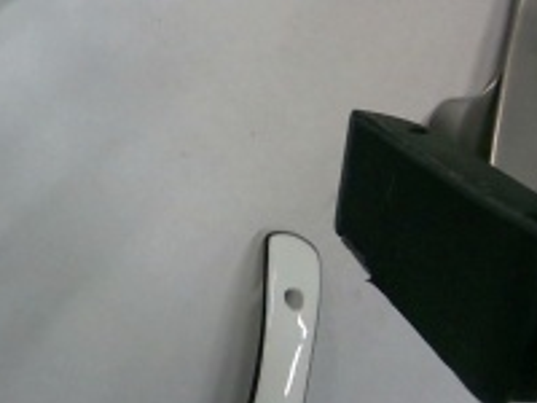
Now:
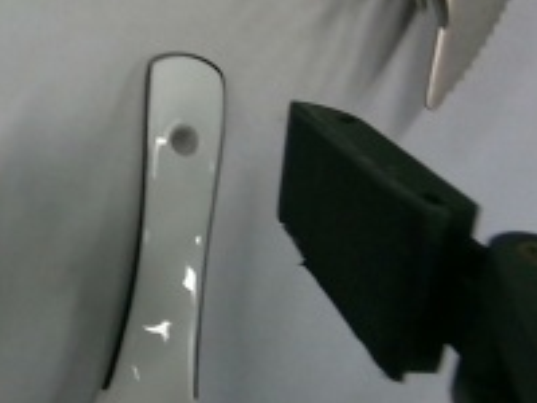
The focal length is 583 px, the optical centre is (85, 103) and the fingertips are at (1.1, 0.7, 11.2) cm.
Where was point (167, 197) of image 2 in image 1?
[279, 342]
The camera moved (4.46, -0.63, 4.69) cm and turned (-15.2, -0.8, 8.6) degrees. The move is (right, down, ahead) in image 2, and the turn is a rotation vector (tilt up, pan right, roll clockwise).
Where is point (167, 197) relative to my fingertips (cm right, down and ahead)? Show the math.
In image 1: (279, 342)
Lens distortion: small
With the camera's turn undone = (279, 342) rotated by (15.2, 0.8, -8.6) degrees = (296, 147)
Shift in x = 296 - 167 = 129 px
Pixels from centre = 296 - 85 = 211 px
Depth = (focal length * move right - pixels from centre * move ahead) / shift = (583 * 4.46 - 211 * 4.69) / 129 = (2600.18 - 989.59) / 129 = 1610.59 / 129 = 12.5 cm
Right of the camera = (x - centre x) * depth / focal length = (167 - 85) * 12.5 / 583 = 1.8 cm
Down from the camera = (y - centre y) * depth / focal length = (197 - 103) * 12.5 / 583 = 2.0 cm
Offset = (right, down, depth) - fingertips = (1.8, 2.0, 12.5) - (1.1, 0.7, 11.2) = (0.7, 1.3, 1.3) cm
Is that point where the fingertips would close? maybe
